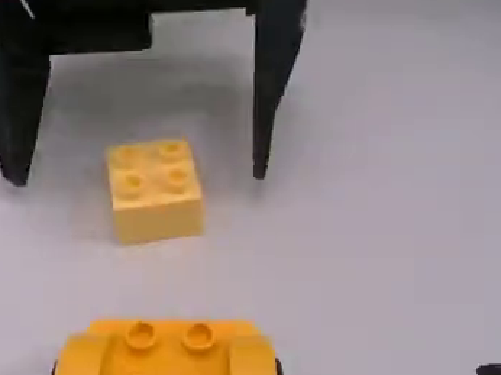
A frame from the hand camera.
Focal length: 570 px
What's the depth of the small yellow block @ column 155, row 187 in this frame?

approx. 20.8 centimeters

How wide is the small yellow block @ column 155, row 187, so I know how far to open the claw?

approx. 3.2 centimeters

